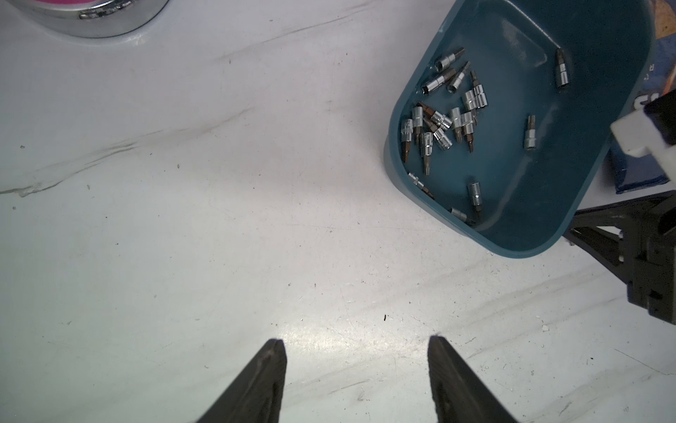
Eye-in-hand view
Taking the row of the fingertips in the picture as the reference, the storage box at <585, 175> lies above it.
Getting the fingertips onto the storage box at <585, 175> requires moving 19 cm to the right, 3 cm up and 12 cm forward.
